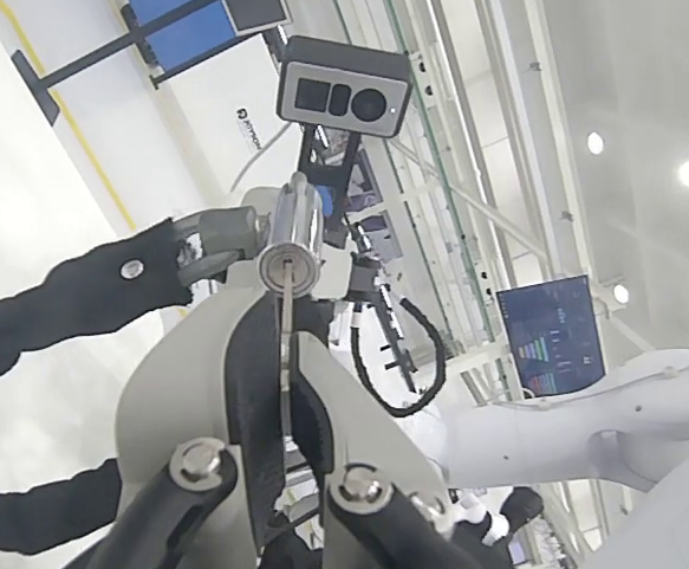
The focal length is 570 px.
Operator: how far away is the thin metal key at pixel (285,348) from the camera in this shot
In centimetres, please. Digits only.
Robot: 12.4
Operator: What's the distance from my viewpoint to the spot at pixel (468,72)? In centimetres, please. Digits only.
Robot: 591.9
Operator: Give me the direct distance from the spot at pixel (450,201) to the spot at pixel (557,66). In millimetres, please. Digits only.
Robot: 1613
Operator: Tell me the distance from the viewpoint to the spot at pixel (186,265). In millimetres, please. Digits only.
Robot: 182
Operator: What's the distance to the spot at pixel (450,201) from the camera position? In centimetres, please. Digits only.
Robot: 640.1
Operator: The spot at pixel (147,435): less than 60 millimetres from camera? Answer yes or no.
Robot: no
